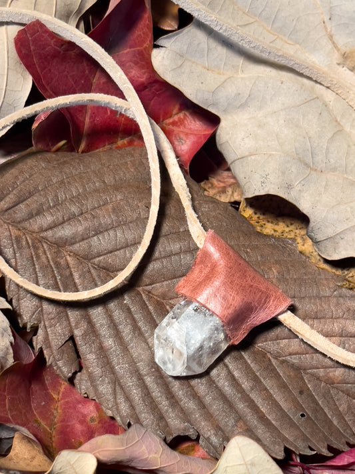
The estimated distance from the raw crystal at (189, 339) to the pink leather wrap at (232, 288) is two centimetres.
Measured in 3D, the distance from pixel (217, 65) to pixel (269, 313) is eight centimetres.
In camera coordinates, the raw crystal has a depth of twenty-three centimetres.
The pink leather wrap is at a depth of twenty-three centimetres.
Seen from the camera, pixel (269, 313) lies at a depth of twenty-four centimetres.
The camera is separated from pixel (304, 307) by twenty-five centimetres.
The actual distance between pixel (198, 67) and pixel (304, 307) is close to eight centimetres.
